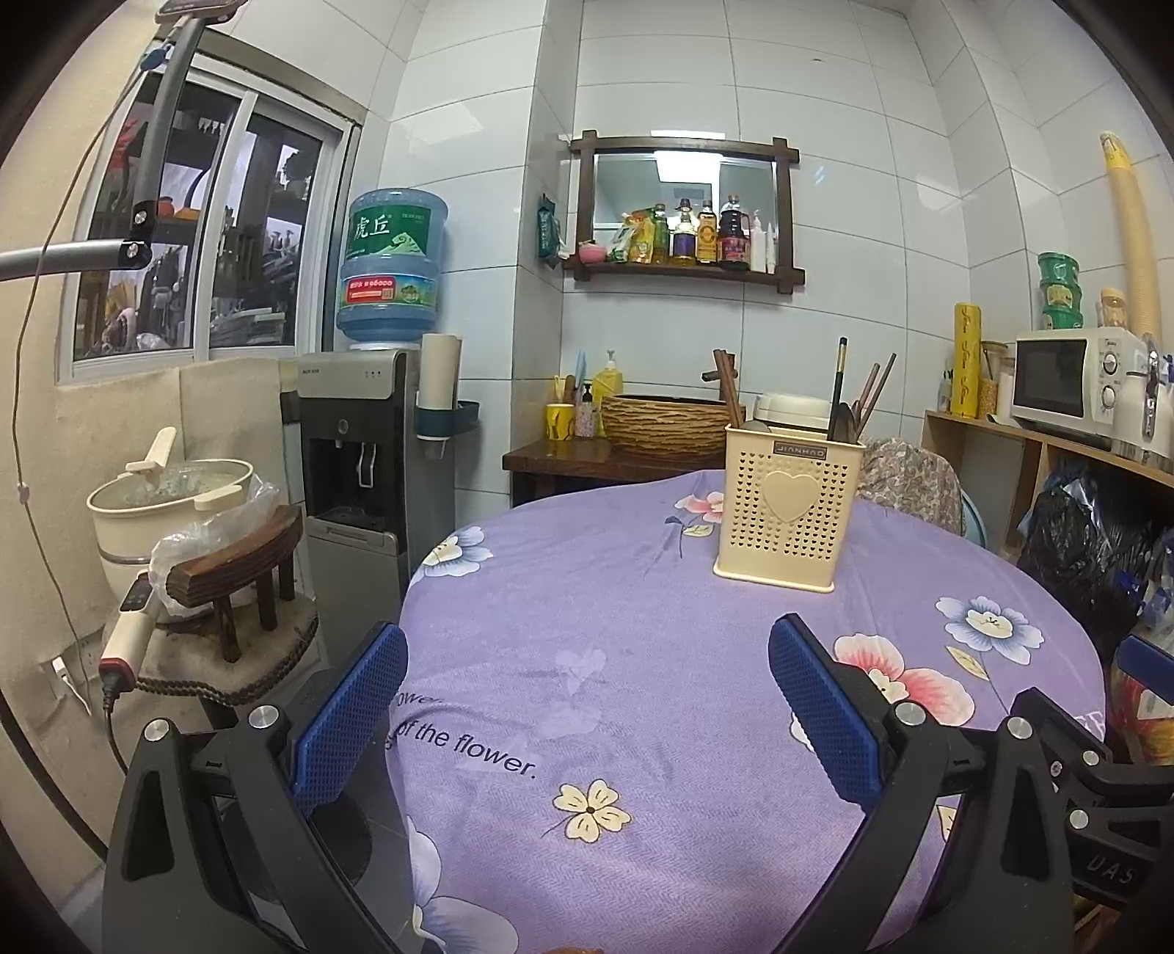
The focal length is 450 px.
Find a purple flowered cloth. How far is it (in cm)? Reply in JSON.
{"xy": [605, 776], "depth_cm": 20.6}
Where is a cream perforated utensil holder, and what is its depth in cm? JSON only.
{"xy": [789, 485], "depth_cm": 40.5}
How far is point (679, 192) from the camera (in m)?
1.246
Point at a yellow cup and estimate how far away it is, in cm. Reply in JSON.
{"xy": [560, 415], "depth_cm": 131.8}
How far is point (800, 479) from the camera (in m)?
0.399
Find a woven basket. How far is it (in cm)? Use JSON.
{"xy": [642, 425], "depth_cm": 104.3}
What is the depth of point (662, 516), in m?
0.630
